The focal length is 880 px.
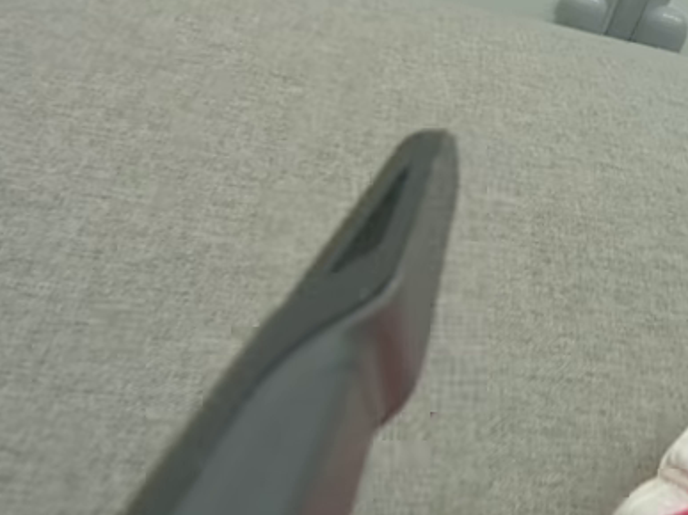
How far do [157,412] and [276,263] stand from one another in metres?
0.046

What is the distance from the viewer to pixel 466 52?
1.037 feet

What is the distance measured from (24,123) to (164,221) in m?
0.051

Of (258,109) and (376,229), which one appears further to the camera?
(258,109)

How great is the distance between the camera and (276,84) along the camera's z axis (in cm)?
28.1

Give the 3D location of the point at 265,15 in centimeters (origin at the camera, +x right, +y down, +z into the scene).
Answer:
(-2.7, -8.4, 31.2)

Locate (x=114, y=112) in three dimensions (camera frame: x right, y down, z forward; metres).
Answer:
(-0.061, -0.041, 0.262)

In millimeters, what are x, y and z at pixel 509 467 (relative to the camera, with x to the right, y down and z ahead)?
(37, 47, 199)

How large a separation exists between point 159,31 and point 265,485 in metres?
0.245

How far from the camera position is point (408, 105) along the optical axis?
283 mm

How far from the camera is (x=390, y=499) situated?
0.631 ft

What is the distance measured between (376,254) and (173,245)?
5.91 inches

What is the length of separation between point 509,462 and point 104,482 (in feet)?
0.264

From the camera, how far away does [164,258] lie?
0.229 meters

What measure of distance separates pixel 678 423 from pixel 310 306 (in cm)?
15.6

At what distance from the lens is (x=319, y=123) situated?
0.886 ft

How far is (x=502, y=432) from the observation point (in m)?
0.204

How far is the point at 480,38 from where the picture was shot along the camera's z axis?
32.7 centimetres

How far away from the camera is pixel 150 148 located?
253 millimetres
